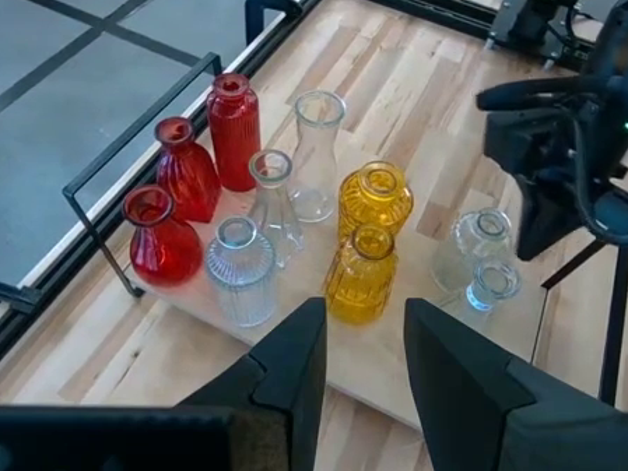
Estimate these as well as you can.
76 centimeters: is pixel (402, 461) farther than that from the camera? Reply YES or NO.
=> NO
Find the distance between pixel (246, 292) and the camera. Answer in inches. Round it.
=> About 15 inches
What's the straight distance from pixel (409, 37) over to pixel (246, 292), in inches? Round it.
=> About 24 inches
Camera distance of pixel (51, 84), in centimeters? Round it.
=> About 190 centimeters
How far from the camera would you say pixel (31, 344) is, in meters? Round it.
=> About 0.46 meters
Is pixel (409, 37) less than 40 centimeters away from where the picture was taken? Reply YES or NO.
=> NO
